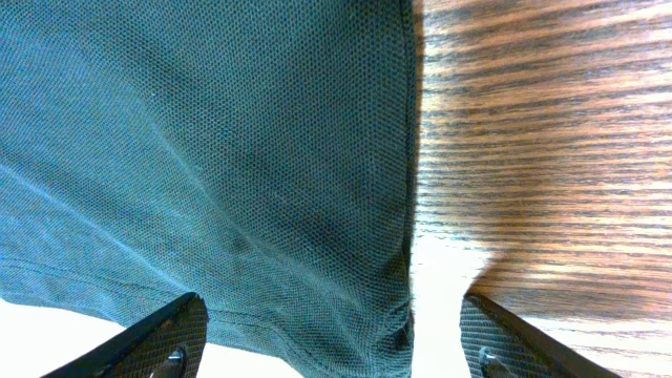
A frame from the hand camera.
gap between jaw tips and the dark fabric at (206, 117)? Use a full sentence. From the fingertips, the distance to the dark fabric at (206, 117) comes to 6.2 cm.
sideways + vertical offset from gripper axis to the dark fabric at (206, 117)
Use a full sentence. In the gripper's own frame, pointing the fingers straight at the dark fabric at (206, 117) calls for a shift of 3.2 cm to the left and 5.2 cm up.
